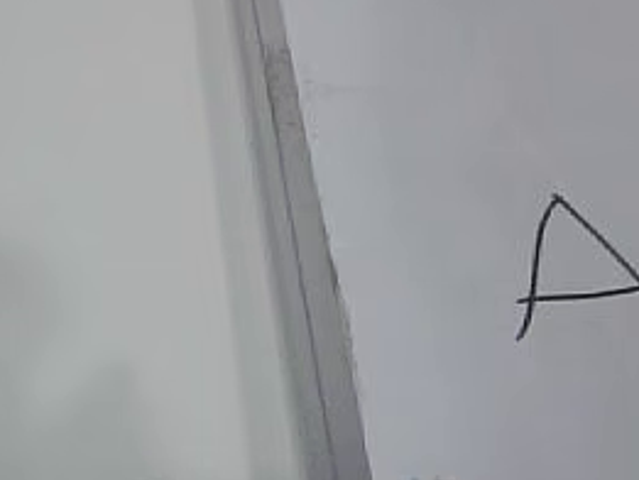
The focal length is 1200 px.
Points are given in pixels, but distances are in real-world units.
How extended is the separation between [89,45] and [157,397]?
16.6cm

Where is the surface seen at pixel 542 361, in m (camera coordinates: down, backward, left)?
(0.040, -0.396, -0.072)

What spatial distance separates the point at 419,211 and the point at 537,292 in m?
0.051

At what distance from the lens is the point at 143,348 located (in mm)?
390

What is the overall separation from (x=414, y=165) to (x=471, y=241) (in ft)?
0.128

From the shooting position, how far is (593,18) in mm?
503

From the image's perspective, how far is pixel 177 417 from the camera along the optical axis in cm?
37.5

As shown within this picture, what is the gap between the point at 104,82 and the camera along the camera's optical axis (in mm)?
464

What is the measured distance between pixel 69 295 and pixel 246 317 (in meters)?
0.060

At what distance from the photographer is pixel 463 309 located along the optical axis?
406 millimetres

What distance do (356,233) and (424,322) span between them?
0.043m

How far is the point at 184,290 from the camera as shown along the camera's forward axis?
0.406 m

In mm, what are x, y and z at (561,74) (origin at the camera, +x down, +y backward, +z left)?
(-65, -481, -95)

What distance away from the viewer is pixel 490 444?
375 mm

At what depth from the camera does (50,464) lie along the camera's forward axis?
0.362 meters

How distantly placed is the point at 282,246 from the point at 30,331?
9.1cm

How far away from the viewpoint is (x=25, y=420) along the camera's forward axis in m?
0.370

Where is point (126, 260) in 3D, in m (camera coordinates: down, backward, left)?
(0.007, -0.412, 0.067)
